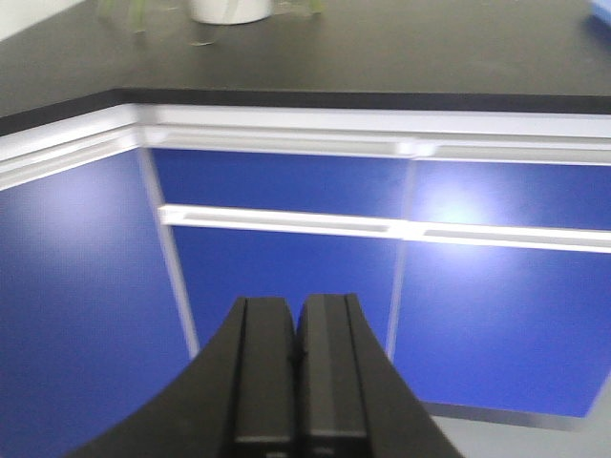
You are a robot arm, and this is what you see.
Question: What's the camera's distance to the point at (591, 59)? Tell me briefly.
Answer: From the lens, the point at (591, 59) is about 632 millimetres away.

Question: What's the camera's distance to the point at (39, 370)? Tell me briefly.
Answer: From the lens, the point at (39, 370) is about 727 millimetres away.

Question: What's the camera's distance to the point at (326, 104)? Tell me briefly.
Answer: From the lens, the point at (326, 104) is about 589 millimetres away.

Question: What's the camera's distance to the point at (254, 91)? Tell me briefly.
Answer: From the lens, the point at (254, 91) is about 592 millimetres away.

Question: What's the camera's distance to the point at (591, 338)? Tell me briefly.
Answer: From the lens, the point at (591, 338) is about 792 millimetres away.

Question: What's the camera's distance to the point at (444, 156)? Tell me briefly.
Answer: From the lens, the point at (444, 156) is about 628 millimetres away.

